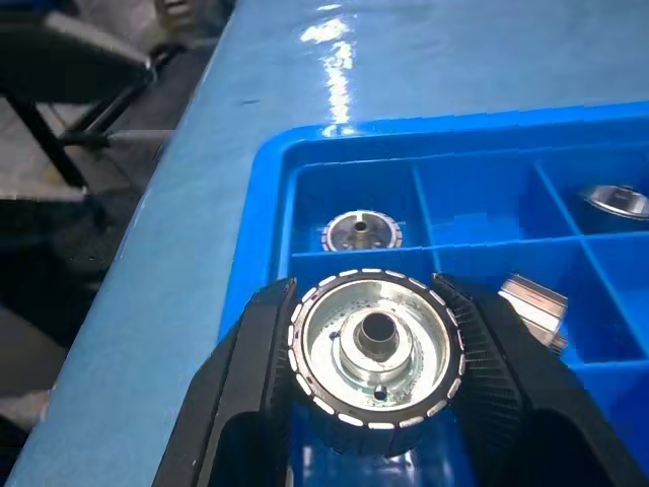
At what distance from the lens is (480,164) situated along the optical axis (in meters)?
0.18

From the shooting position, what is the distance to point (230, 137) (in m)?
0.29

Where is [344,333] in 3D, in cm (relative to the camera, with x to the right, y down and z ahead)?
(0.5, 1.8, 8.0)

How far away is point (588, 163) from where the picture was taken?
17.8 cm

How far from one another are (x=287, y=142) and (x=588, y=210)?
135mm

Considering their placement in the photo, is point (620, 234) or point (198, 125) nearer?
point (620, 234)

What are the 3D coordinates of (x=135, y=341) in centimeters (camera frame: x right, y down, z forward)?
(-8.4, 4.5, 18.4)

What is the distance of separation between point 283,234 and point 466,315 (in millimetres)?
88

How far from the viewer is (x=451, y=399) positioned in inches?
2.85

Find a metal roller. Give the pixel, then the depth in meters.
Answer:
[374,350], 0.077 meters

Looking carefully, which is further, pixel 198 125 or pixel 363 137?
pixel 198 125

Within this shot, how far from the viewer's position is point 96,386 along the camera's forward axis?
0.17 metres

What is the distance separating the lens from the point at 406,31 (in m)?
0.40

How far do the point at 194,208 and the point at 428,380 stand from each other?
19.7 cm

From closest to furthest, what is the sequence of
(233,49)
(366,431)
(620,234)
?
(366,431)
(620,234)
(233,49)

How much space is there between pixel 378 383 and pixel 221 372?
1.15 inches

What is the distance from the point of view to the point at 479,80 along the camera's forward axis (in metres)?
0.32

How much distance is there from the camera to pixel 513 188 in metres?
0.19
